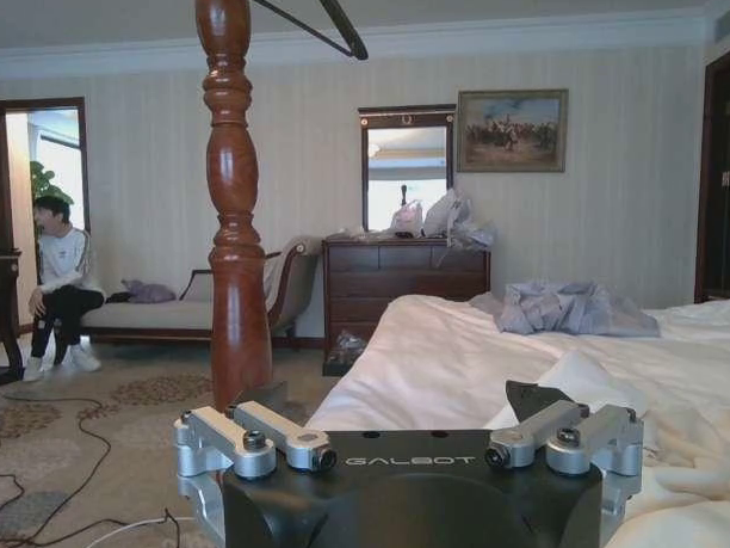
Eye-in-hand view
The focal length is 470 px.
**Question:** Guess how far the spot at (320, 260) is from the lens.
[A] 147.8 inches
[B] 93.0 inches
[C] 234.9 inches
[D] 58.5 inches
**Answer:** A

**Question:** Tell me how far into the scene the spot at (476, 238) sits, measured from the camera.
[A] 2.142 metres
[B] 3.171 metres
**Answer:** B

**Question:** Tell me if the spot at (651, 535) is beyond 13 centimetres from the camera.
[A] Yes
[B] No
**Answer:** A

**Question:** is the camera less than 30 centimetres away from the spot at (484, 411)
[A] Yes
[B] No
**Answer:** B

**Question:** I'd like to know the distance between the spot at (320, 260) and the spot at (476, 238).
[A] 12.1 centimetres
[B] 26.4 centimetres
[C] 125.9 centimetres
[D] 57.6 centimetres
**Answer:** C

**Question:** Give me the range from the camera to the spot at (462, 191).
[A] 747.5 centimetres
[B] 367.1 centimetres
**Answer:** B

